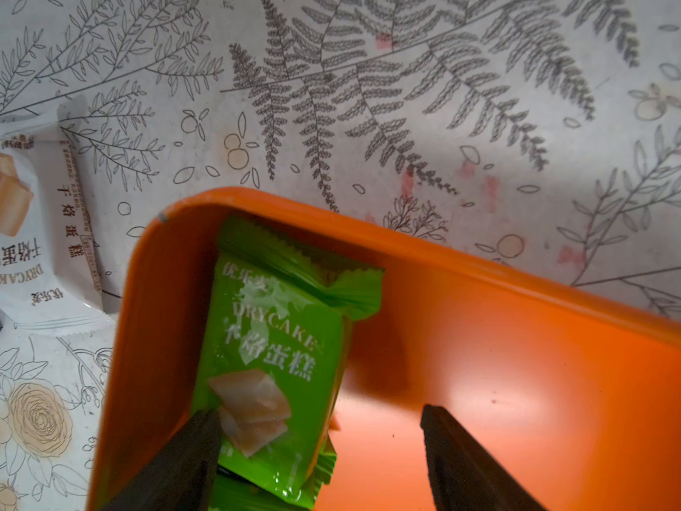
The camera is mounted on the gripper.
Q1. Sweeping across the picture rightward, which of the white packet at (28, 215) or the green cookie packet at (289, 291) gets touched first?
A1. The white packet.

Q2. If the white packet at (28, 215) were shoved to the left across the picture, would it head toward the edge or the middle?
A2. The edge.

